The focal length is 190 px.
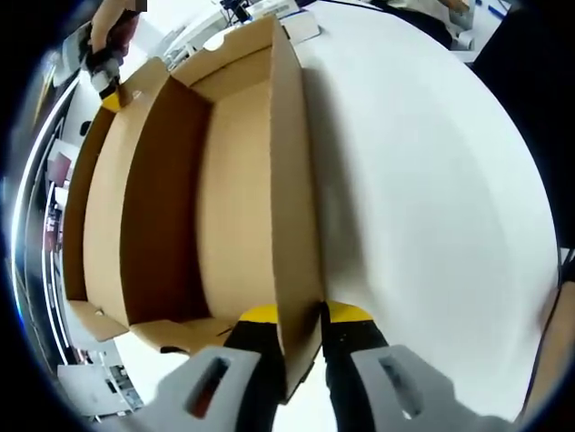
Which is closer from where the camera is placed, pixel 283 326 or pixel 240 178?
pixel 283 326

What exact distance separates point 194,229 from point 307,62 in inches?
10.21

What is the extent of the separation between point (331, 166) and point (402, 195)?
0.065m

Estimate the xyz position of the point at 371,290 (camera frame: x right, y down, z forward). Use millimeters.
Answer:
(63, 57, 127)

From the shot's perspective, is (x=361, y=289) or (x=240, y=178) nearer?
(x=361, y=289)

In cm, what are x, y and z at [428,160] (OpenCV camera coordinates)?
(11.6, -4.7, 12.3)

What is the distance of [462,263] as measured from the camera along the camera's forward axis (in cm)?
9.9

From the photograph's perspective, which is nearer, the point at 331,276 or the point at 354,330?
the point at 354,330

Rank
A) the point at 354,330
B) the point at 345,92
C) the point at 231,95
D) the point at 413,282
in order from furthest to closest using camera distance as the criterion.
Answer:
1. the point at 231,95
2. the point at 345,92
3. the point at 413,282
4. the point at 354,330

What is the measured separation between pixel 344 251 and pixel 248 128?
0.552ft

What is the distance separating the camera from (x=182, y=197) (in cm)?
21.1

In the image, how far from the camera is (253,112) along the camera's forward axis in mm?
206

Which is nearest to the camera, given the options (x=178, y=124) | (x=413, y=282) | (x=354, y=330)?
(x=354, y=330)

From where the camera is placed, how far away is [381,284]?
0.411 ft

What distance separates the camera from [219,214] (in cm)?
19.6

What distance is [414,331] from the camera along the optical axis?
0.345ft

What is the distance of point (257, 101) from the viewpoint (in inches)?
8.21

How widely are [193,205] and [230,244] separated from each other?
0.076 m

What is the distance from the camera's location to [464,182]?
10.6cm

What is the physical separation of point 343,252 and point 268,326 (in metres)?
0.085

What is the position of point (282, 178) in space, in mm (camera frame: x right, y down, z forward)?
(-3, -18, 94)

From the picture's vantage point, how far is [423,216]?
0.120m

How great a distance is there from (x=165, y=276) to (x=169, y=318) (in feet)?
0.153
